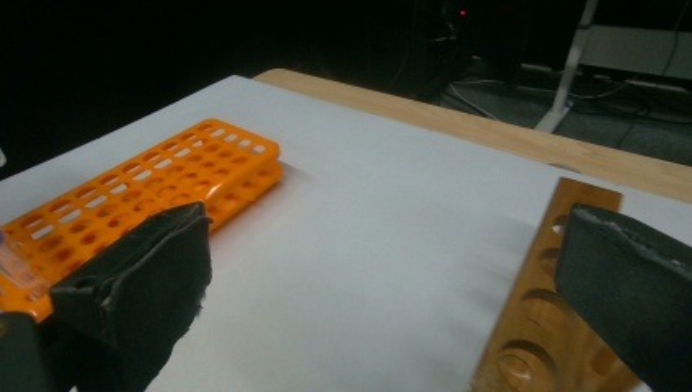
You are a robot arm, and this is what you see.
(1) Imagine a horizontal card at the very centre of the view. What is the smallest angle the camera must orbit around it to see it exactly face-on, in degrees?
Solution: 49 degrees
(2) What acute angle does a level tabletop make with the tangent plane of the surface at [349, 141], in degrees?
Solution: 0 degrees
